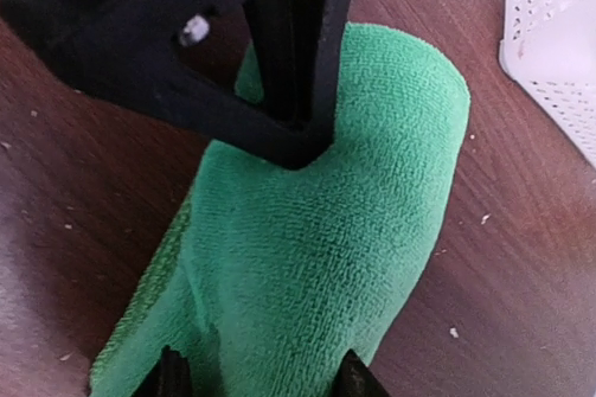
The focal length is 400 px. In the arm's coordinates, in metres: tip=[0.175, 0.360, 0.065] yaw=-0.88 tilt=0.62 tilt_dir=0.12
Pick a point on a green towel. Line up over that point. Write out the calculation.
Green towel: pixel (282, 269)
Spot straight below the gripper: (258, 369)
Gap right in the picture ≈ 0.006 m
Gap up in the picture ≈ 0.026 m
Picture right, in the arm's axes = (cos(yaw), sin(yaw)) = (cos(-0.88), sin(-0.88)) = (0.637, -0.771)
Picture up, in the arm's axes = (-sin(yaw), cos(yaw)) = (0.771, 0.637)
Move = gap right × picture right + gap up × picture up = 0.006 × (0.637, -0.771) + 0.026 × (0.771, 0.637) = (0.024, 0.012) m
Goal = tip + move = (0.175, 0.360) + (0.024, 0.012) = (0.199, 0.372) m
Length of the move = √(0.024² + 0.012²) = 0.027 m
Lined up before the move (within 0.02 m)? 0.027 ≥ 0.02, so no
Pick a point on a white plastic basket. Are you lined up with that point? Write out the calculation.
White plastic basket: pixel (563, 44)
Spot straight below the gripper: (258, 369)
Gap right in the picture ≈ 0.174 m
Gap up in the picture ≈ 0.115 m
Picture right, in the arm's axes = (cos(yaw), sin(yaw)) = (cos(-0.88), sin(-0.88)) = (0.637, -0.771)
Picture up, in the arm's axes = (-sin(yaw), cos(yaw)) = (0.771, 0.637)
Move = gap right × picture right + gap up × picture up = 0.174 × (0.637, -0.771) + 0.115 × (0.771, 0.637) = (0.200, -0.061) m
Goal = tip + move = (0.175, 0.360) + (0.200, -0.061) = (0.375, 0.299) m
Length of the move = √(0.200² + (-0.061)²) = 0.209 m
Lined up (within 0.02 m)? 0.209 ≥ 0.02, so no
